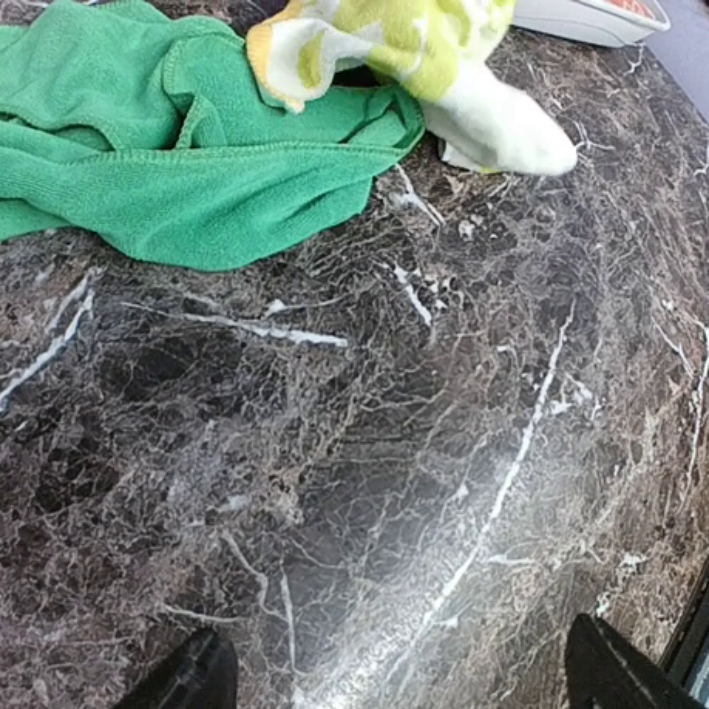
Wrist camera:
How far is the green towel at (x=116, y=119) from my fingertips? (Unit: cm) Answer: 23.9
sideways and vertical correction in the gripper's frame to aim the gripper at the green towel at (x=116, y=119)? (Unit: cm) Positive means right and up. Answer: (-12.9, 11.1)
